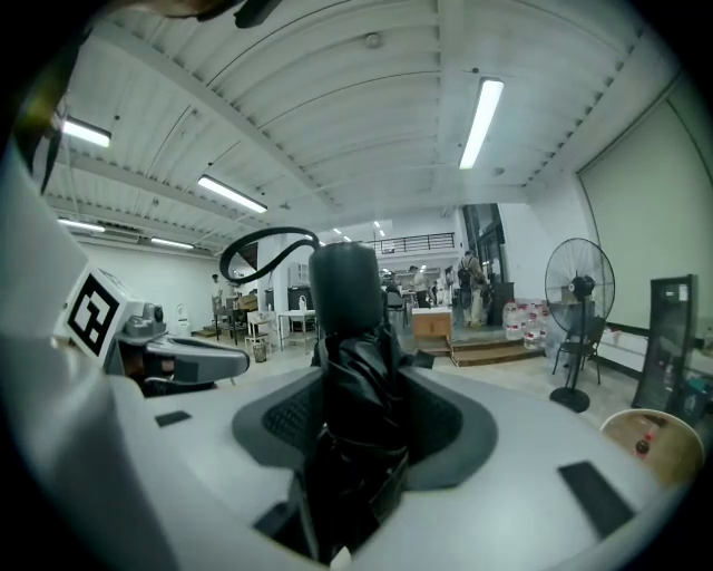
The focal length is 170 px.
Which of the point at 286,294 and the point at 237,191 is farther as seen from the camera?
the point at 286,294

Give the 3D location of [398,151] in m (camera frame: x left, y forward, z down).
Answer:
(-0.494, 1.909, -1.761)

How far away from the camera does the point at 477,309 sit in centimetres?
281.1

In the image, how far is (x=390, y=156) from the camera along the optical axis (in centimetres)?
201.7

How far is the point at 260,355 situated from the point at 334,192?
3.242 metres

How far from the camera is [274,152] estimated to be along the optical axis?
1.597 metres

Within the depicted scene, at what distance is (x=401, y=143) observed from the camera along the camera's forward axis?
1.765 meters

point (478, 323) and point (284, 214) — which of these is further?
point (284, 214)

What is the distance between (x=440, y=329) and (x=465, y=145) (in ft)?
7.871

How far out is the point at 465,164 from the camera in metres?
1.607

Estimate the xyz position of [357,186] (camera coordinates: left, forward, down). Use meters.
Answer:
(0.080, 2.733, -1.673)

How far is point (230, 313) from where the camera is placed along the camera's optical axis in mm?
3993

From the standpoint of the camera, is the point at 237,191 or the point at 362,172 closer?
the point at 237,191

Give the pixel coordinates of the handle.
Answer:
(347, 284)

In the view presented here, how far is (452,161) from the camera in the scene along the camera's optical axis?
6.484 ft

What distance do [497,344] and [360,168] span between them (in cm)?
344.0

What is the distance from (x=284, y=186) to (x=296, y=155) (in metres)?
0.747

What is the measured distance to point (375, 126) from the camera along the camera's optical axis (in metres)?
1.508
